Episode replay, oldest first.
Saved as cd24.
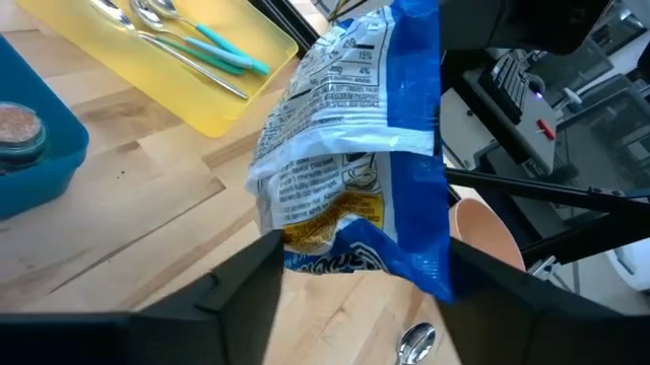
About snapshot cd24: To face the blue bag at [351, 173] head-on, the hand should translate 3 mm to the left and 27 mm up.
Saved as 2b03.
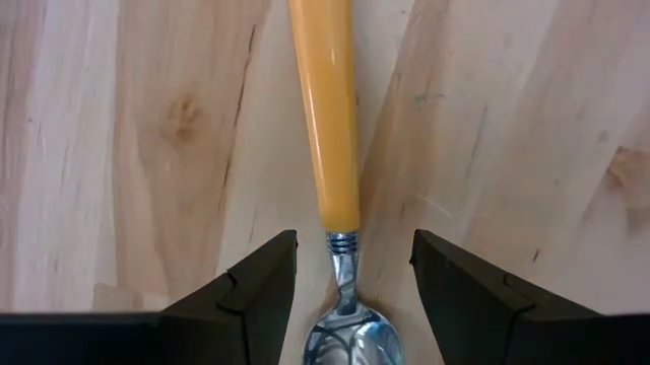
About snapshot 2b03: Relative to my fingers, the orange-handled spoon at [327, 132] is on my left.
